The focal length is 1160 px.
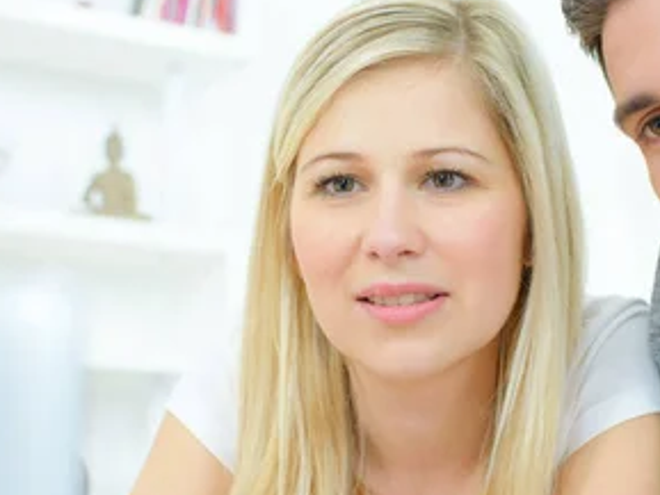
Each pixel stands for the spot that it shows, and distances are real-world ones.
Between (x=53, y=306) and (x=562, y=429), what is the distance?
943 mm

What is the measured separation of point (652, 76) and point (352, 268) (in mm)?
354

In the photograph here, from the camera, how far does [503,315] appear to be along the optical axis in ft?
4.07

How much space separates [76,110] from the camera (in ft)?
11.6

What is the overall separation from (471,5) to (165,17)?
227cm

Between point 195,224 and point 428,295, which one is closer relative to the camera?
point 428,295

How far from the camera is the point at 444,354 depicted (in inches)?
46.3

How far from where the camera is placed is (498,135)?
125cm

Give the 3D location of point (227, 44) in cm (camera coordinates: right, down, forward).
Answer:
(-29, -57, 341)

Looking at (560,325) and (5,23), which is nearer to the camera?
(560,325)

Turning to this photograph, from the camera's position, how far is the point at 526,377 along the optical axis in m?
1.24

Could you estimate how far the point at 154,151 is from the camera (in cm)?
364

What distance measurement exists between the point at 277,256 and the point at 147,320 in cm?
228

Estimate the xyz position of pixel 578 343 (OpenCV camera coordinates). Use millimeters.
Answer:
(283, 109, 1305)

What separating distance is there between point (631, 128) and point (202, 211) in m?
2.64

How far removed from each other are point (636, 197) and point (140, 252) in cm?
185

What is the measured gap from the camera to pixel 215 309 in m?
3.42

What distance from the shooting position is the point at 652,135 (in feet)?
3.81

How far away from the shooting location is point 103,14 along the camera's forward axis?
3.27m

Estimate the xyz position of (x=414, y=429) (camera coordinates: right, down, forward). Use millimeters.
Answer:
(96, 209, 1321)
